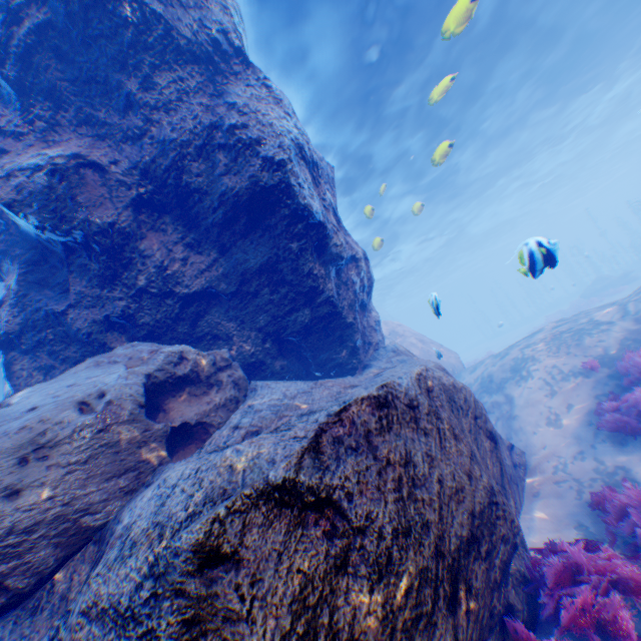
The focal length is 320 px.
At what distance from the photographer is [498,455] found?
4.58 m

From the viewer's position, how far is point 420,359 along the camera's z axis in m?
6.00

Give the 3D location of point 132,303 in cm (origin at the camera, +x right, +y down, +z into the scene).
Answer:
(-301, -27, 514)

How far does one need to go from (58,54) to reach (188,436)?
220 inches

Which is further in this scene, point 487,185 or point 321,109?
point 487,185

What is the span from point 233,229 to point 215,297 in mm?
1251

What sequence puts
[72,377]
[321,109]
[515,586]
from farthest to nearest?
[321,109]
[72,377]
[515,586]

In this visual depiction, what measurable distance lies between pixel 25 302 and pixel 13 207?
1549mm

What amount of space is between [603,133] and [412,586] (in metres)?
42.5

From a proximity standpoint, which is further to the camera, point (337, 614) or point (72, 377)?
point (72, 377)

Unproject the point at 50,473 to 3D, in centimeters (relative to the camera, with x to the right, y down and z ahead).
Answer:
(-248, 140, 294)

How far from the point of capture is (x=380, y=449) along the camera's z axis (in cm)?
250

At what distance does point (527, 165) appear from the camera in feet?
91.1

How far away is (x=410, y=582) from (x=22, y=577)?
299 cm

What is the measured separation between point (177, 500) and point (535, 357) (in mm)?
9996

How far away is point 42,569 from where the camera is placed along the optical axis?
2596mm

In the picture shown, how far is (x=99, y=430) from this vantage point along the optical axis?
3.28 metres

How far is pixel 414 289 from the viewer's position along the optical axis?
55.9m

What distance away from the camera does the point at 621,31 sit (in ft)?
54.7

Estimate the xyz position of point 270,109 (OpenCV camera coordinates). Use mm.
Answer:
(-816, -3469, 5273)

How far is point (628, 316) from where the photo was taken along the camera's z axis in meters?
8.23

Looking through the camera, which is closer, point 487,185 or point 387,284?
point 487,185

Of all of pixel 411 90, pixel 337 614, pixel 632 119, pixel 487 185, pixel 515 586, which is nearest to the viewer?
pixel 337 614
